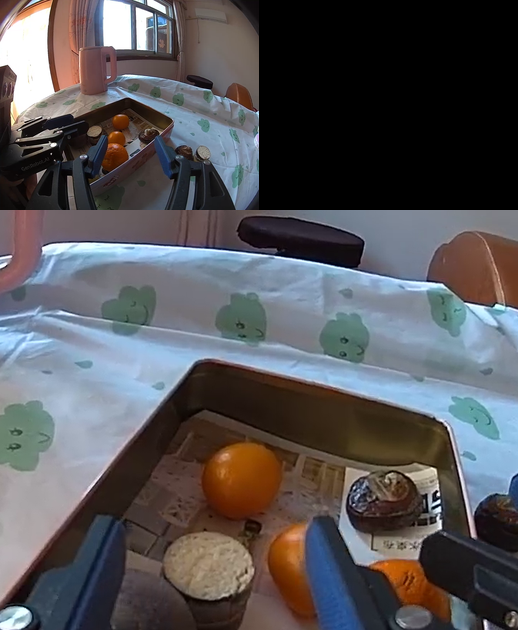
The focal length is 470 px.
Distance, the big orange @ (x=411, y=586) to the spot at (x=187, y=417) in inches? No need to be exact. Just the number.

7

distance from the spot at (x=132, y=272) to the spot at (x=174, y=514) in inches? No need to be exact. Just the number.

10

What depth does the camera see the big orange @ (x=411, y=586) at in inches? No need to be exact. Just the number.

6

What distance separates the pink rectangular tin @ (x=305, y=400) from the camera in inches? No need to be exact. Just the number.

10

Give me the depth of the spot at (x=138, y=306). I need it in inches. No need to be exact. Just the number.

15

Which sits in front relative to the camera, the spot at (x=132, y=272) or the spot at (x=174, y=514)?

spot at (x=174, y=514)

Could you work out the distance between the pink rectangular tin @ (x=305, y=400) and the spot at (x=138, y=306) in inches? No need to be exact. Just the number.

8

